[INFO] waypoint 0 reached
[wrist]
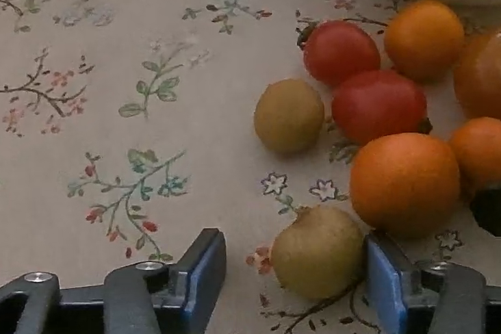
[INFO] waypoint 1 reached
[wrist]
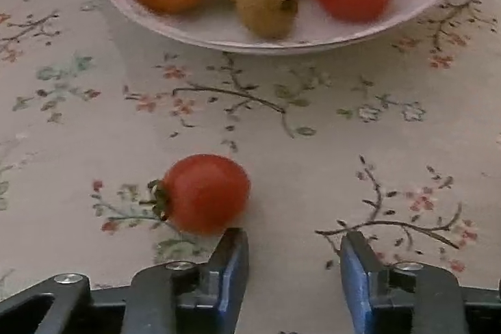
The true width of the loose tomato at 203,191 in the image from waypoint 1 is 29 mm.
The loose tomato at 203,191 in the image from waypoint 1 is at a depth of 160 mm.
